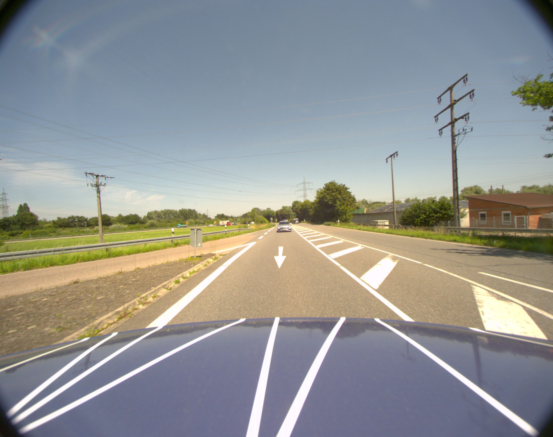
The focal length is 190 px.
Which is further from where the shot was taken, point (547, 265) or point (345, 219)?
point (345, 219)

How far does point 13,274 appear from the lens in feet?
25.3

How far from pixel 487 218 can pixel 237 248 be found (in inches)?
1423

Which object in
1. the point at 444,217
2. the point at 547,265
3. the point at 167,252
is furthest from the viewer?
the point at 444,217

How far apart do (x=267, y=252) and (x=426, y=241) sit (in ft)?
32.3

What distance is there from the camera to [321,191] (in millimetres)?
43107

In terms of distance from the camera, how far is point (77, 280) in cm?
644

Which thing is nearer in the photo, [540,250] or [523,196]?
[540,250]

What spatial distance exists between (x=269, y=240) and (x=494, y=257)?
42.1 feet

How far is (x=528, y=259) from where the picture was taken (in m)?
6.73

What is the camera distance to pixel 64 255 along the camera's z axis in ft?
29.7

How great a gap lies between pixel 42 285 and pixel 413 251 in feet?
45.3

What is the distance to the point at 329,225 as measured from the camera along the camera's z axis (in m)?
34.3

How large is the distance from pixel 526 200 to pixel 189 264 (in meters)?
41.4

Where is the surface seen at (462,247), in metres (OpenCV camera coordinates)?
(8.89, 1.29, 9.32)

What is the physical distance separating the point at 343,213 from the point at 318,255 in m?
28.4

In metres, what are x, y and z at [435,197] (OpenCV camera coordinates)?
(20.13, -2.99, 24.69)

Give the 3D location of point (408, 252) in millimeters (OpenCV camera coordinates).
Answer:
(5792, 1419, 8610)

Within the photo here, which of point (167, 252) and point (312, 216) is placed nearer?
point (167, 252)

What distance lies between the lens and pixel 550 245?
767cm

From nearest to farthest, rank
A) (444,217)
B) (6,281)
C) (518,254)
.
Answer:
(6,281), (518,254), (444,217)

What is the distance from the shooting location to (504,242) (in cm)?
982

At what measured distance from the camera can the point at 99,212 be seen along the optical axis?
122ft
